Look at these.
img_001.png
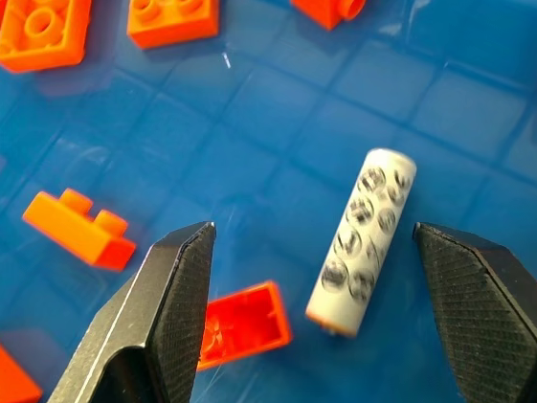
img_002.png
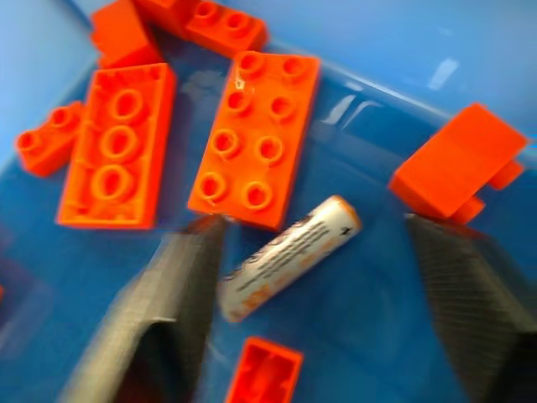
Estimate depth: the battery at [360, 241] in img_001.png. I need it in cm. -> 9.8 centimeters
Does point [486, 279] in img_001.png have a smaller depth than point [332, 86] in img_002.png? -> Yes
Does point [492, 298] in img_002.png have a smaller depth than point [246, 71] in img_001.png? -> Yes
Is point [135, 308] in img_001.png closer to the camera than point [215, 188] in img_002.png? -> Yes
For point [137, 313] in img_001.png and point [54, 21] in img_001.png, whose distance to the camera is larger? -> Point [54, 21] in img_001.png
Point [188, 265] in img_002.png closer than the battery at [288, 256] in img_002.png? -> Yes
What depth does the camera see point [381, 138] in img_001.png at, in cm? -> 11.8 centimeters
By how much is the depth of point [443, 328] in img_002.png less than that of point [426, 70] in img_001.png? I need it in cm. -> 4.0 centimeters
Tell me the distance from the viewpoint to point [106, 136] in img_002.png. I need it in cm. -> 11.4 centimeters
